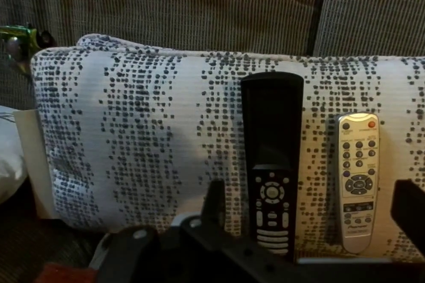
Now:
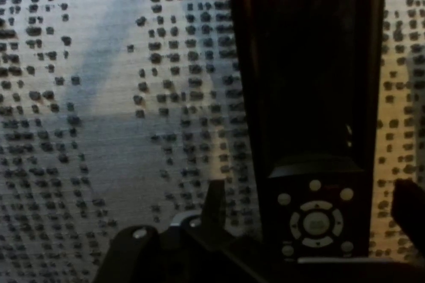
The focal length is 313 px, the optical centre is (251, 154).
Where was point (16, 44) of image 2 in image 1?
[148, 97]
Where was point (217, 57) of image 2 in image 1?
[235, 112]
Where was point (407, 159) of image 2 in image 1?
[322, 168]
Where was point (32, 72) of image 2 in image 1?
[153, 111]
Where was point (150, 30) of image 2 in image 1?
[207, 97]
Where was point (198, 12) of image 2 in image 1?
[229, 91]
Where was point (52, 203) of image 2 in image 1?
[153, 170]
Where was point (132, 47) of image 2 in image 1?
[198, 104]
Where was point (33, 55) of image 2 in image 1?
[155, 103]
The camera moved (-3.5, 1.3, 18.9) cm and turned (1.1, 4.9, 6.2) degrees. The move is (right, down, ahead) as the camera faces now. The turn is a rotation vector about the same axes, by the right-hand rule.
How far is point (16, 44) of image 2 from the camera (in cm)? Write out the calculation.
Match in image 1: (148, 97)
Lens distortion: small
Corrected for the turn = (148, 97) rotated by (-1.1, -4.9, -6.2) degrees = (112, 115)
Shift in x = 112 - 16 = 96 px
Pixels from centre = 112 - 251 = -139 px
Depth = (focal length * move right - pixels from centre * move ahead) / shift = (313 * (-3.5) - (-139) * 18.9) / 96 = (-1095.5 - (-2627.1)) / 96 = 1531.6 / 96 = 16.0 cm
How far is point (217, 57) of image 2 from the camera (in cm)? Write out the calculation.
Match in image 1: (235, 112)
Lens distortion: small
Corrected for the turn = (235, 112) rotated by (-1.1, -4.9, -6.2) degrees = (204, 121)
Shift in y = 121 - 57 = 64 px
Pixels from centre = 121 - 154 = -33 px
Depth = (focal length * move down - pixels from centre * move ahead) / shift = (313 * 1.3 - (-33) * 18.9) / 64 = (406.9 - (-623.7)) / 64 = 1030.6 / 64 = 16.1 cm
